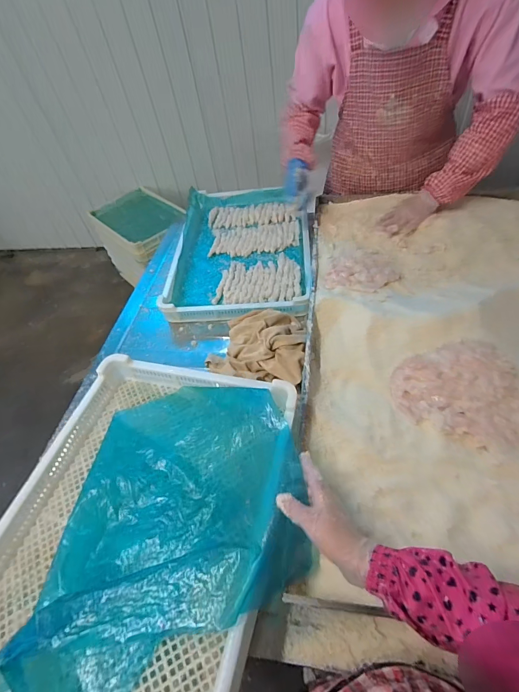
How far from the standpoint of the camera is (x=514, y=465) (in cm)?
54.5

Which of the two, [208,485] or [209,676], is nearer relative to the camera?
[209,676]

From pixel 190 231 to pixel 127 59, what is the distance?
4.696 feet

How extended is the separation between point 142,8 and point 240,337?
75.06 inches

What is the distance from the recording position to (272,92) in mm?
1867

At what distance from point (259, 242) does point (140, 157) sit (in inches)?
65.14

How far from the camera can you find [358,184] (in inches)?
43.41

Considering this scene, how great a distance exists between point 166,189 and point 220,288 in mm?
1763

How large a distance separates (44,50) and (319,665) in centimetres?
275.4

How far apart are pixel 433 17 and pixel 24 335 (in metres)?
2.205

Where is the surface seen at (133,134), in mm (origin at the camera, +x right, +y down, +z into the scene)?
(-780, -1307, 2162)

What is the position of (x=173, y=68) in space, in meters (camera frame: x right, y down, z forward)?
(-0.457, -1.473, 1.863)

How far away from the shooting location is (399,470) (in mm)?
575

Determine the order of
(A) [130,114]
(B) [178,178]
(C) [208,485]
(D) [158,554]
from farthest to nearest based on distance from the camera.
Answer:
(B) [178,178], (A) [130,114], (C) [208,485], (D) [158,554]

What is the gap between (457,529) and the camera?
0.503 metres

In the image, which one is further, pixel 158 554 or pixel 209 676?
pixel 158 554

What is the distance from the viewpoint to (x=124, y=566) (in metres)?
0.493

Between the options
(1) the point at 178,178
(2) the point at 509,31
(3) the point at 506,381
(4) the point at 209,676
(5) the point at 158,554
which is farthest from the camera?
(1) the point at 178,178

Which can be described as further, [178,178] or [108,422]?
[178,178]

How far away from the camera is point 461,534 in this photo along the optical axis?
49.8 centimetres

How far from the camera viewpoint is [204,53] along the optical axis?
179.7 centimetres

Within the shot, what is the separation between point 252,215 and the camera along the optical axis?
3.921 ft

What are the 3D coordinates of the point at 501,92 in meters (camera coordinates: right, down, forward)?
(0.577, -0.606, 0.835)
